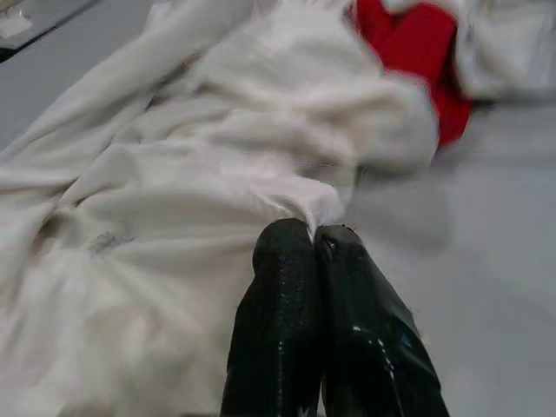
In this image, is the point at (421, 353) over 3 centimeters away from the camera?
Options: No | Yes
Yes
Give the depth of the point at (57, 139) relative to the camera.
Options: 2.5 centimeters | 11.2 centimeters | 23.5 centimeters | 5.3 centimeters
23.5 centimeters
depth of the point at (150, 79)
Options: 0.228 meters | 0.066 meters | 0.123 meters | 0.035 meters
0.228 meters
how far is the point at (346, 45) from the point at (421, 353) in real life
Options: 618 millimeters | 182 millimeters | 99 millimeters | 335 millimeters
182 millimeters
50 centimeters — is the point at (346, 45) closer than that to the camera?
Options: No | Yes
Yes
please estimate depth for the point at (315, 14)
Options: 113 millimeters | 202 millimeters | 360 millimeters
202 millimeters
